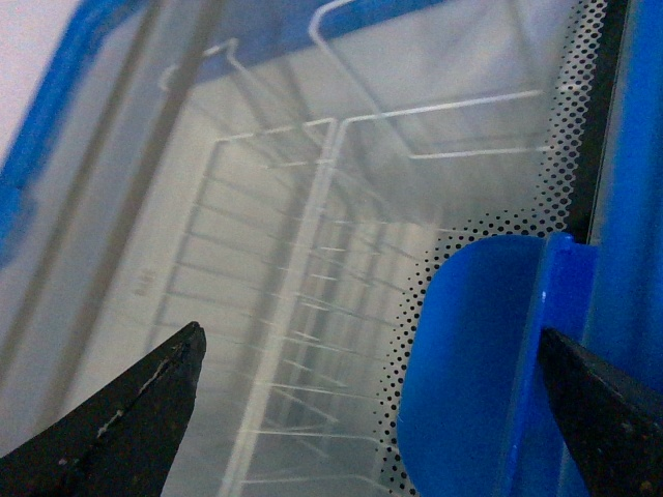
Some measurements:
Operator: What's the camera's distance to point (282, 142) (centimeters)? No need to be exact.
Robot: 50 cm
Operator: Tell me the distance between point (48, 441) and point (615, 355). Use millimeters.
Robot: 114 mm
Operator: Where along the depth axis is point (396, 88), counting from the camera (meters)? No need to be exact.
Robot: 0.34 m
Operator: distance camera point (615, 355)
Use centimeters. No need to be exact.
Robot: 10 cm
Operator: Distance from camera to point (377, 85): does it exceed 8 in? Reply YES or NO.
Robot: YES
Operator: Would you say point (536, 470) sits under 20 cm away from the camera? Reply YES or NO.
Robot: YES
